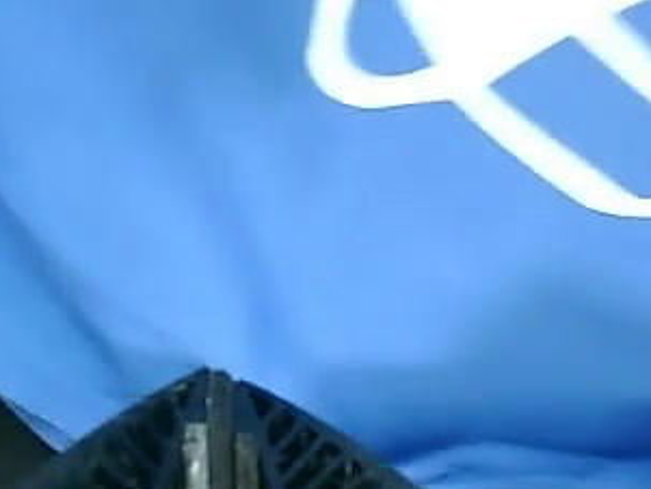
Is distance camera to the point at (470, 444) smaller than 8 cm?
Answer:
No.
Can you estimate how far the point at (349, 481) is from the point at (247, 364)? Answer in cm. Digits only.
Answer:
6.0
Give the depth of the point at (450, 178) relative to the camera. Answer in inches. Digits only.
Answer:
6.4
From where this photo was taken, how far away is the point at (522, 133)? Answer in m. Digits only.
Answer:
0.160
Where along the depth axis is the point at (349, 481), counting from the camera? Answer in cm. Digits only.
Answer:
11.1
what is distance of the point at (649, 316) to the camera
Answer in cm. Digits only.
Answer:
16.9
